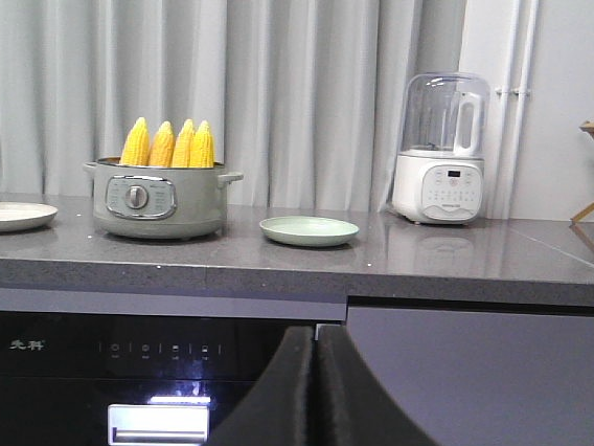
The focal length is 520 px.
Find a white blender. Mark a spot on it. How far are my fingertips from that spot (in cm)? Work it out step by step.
Where the fingertips would meet: pixel (318, 364), depth ≈ 12.0 cm
White blender: pixel (437, 188), depth ≈ 123.1 cm
Forward = object depth - fingertip depth = 123.1 - 12.0 = 111.1 cm
Right of the fingertips ≈ 28.3 cm
Down from the fingertips ≈ -13.9 cm
Distance = √(forward² + right² + down²) = √(111.1² + 28.3² + (-13.9)²) = 115.5 cm
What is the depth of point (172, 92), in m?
1.358
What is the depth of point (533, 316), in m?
0.853
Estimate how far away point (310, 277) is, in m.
0.818
